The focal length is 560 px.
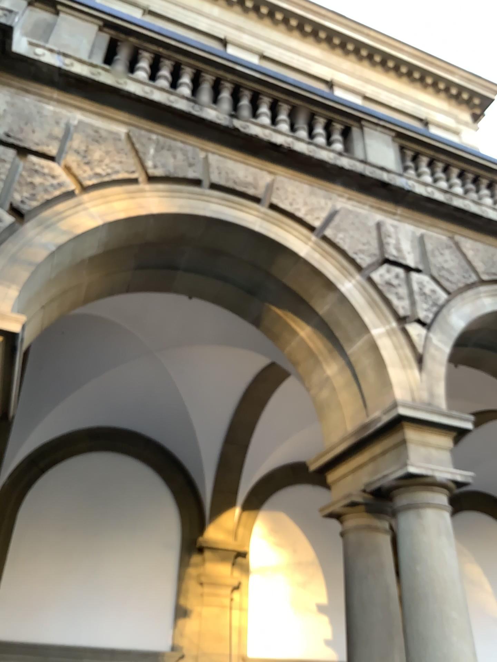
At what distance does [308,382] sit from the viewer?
4961mm

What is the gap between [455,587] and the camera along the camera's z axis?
315 centimetres

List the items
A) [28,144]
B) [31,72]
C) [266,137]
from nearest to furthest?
[28,144] → [31,72] → [266,137]

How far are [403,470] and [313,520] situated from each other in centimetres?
117

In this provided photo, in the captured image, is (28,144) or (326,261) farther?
(326,261)

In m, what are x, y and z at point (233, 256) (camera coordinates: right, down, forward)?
(-0.12, -0.56, 4.53)

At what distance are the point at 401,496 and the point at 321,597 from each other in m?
1.05

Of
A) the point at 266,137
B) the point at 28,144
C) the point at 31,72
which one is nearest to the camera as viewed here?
the point at 28,144

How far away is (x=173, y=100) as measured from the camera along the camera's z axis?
4359mm

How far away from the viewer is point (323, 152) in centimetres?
476

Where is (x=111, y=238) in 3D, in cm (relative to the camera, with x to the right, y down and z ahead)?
(-95, -60, 388)

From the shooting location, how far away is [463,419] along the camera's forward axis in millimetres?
3850

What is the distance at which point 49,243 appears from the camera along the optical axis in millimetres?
3477

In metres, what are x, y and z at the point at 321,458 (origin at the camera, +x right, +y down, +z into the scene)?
(0.60, 1.10, 4.59)

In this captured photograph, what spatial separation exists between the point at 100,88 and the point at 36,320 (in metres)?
1.88

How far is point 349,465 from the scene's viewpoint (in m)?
4.27

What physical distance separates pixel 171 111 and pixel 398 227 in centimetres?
213

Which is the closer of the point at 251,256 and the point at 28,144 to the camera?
the point at 28,144

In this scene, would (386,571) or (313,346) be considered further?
(313,346)

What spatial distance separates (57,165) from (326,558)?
3389 mm

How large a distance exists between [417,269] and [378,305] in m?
0.63

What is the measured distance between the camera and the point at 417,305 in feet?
14.5

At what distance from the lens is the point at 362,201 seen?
4.89 metres
